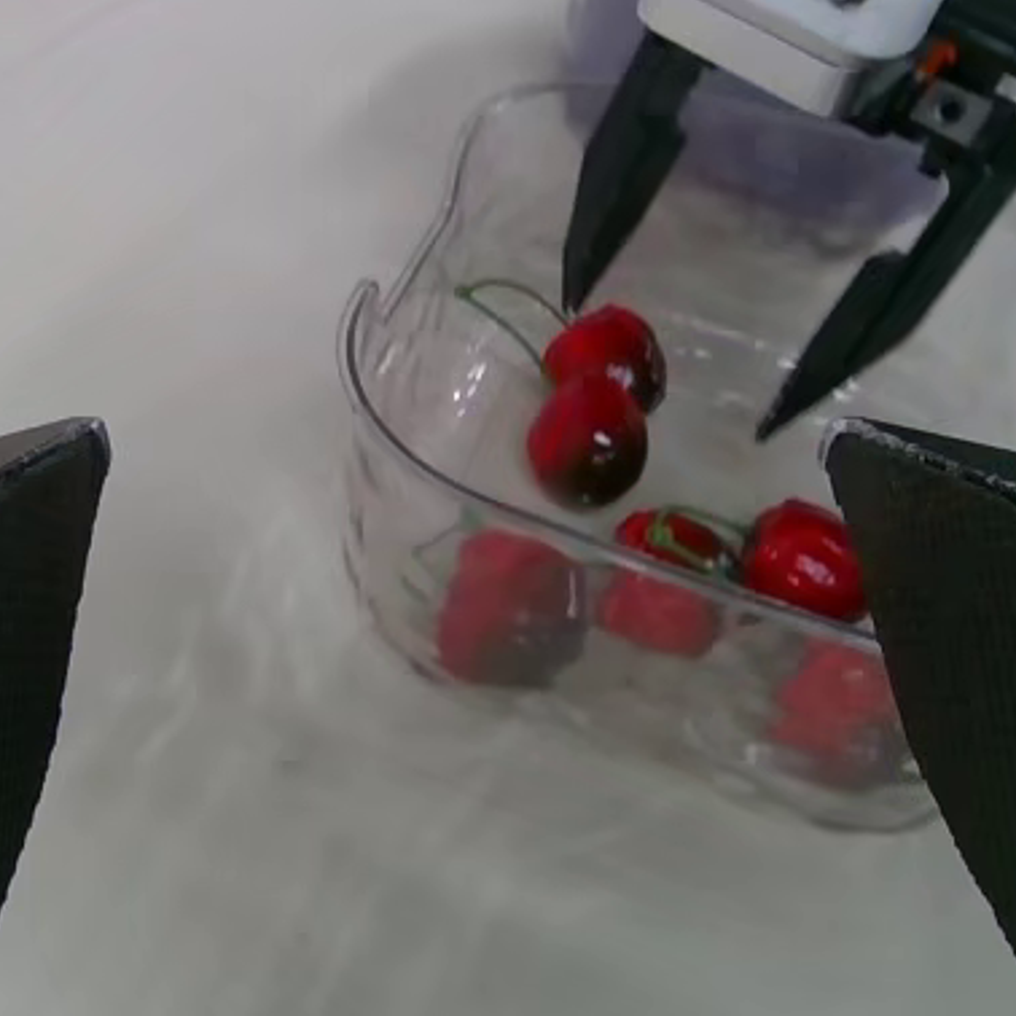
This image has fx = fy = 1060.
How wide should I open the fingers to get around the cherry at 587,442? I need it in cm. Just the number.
2.9
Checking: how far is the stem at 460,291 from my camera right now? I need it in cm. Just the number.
31.3
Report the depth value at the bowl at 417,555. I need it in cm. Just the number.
22.8
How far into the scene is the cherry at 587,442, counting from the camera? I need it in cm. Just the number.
25.2
